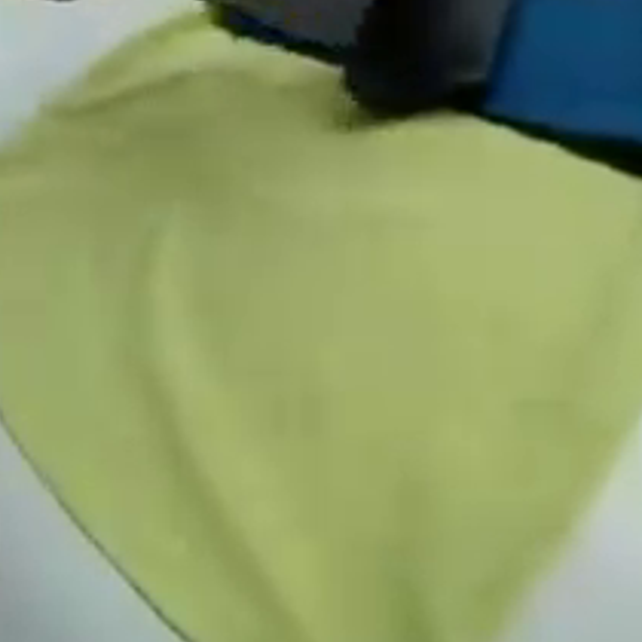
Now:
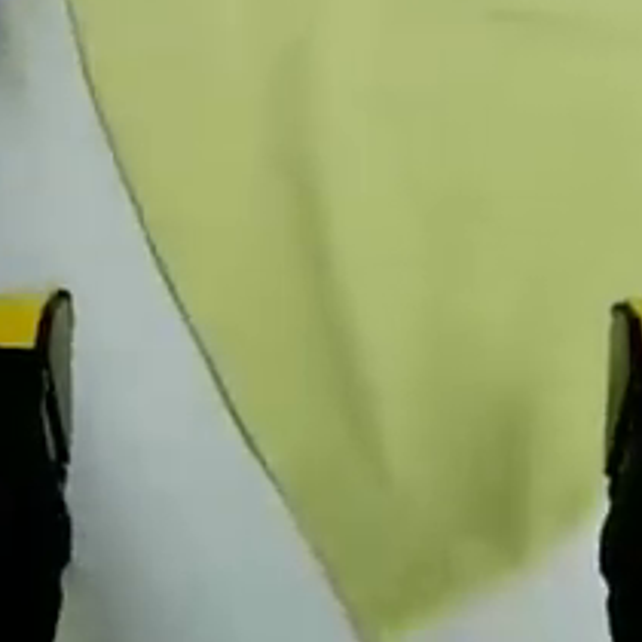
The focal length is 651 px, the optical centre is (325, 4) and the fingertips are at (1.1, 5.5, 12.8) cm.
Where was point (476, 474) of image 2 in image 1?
[382, 628]
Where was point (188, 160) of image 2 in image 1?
[64, 413]
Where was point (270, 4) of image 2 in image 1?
[107, 267]
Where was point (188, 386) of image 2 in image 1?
[110, 596]
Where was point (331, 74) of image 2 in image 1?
[168, 318]
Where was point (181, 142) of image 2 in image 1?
[56, 400]
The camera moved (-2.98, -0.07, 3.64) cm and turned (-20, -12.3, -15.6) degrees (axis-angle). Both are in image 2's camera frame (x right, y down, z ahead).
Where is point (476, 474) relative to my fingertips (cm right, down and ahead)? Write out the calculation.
Same point in image 1: (382, 628)
Lens distortion: too large to triangulate
Estimated depth ≈ 12.4 cm
Right of the camera ≈ 3.6 cm
Down from the camera ≈ 11.4 cm
From the fingertips = (right, down, depth) − fingertips = (3.6, 11.4, 12.4) − (1.1, 5.5, 12.8) = (2.5, 5.9, -0.4) cm
Between the fingers? no
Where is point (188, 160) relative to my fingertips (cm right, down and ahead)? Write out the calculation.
Same point in image 1: (64, 413)
Lens distortion: too large to triangulate
Estimated depth ≈ 20.1 cm
Right of the camera ≈ -4.4 cm
Down from the camera ≈ 5.0 cm
From the fingertips = (right, down, depth) − fingertips = (-4.4, 5.0, 20.1) − (1.1, 5.5, 12.8) = (-5.5, -0.5, 7.3) cm
Between the fingers? no
